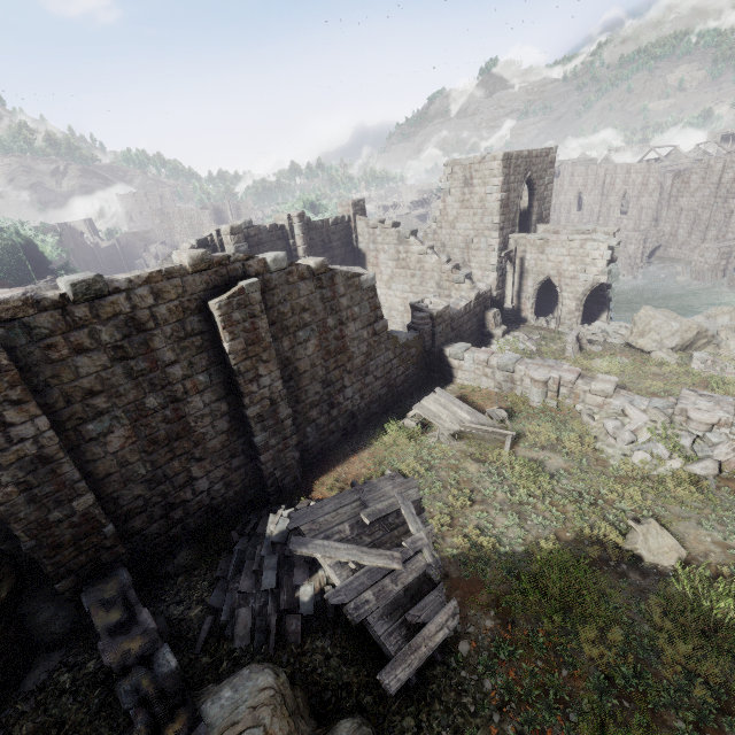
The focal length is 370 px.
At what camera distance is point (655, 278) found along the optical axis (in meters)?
37.5

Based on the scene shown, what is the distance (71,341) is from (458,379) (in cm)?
1401

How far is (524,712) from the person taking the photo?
20.1 feet

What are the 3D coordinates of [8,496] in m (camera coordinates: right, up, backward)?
(-6.69, -2.41, -6.86)

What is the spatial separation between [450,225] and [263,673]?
25.0 metres

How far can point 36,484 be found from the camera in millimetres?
7129

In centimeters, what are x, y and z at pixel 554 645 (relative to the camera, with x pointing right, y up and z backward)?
(352, -525, -693)

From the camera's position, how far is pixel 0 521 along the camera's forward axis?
25.1 feet

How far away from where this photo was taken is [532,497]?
10148 mm

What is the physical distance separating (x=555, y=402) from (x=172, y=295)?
13111mm

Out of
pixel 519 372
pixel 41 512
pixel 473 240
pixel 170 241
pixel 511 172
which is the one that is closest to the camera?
pixel 41 512

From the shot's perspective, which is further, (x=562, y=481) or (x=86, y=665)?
(x=562, y=481)

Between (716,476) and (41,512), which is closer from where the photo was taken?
(41,512)

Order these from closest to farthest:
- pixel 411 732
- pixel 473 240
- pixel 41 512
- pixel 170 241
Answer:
pixel 411 732 → pixel 41 512 → pixel 473 240 → pixel 170 241

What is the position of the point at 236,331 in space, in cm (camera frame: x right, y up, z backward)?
(-334, 92, -934)

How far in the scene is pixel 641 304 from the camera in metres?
32.6

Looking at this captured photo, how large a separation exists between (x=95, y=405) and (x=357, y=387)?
26.9ft

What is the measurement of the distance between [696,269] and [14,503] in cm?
4810

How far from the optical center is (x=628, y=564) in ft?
26.6

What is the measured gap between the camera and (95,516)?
8070 millimetres

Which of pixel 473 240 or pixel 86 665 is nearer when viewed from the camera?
pixel 86 665

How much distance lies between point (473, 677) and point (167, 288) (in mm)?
9915

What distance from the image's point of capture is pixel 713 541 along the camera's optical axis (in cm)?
828
